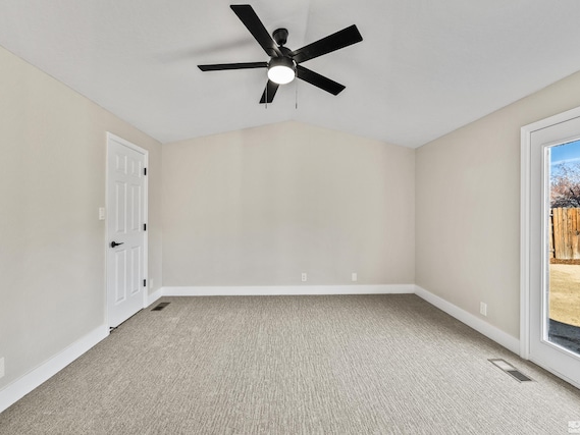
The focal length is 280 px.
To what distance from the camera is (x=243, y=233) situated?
4.29m

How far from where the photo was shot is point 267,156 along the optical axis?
430cm

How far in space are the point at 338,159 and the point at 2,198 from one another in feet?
12.3

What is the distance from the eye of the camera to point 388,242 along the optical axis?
4.39 m

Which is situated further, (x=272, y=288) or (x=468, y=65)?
(x=272, y=288)

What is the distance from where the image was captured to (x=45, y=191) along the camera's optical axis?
2.14 m

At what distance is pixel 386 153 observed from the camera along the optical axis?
4.39 m

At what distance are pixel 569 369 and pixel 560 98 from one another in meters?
2.08

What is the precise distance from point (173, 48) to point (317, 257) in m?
3.22

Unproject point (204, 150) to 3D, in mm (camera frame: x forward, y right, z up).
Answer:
(4271, -1318, 1037)

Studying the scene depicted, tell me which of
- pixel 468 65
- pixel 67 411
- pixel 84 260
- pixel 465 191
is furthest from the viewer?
pixel 465 191

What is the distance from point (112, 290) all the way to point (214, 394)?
182 centimetres

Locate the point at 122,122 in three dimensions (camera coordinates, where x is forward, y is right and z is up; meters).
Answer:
(3.21, -1.93, 1.09)

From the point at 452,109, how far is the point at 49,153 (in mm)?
3730

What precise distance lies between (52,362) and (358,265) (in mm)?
3682

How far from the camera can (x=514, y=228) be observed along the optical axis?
2534 mm

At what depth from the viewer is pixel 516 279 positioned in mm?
2519

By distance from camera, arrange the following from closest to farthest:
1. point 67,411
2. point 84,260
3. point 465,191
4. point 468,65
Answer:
point 67,411 → point 468,65 → point 84,260 → point 465,191

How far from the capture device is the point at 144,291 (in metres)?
3.71

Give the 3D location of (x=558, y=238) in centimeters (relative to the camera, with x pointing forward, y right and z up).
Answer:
(220, 216, -17)

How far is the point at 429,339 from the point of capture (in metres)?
2.79

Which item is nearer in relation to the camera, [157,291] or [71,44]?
[71,44]

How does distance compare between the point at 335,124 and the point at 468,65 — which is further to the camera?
the point at 335,124
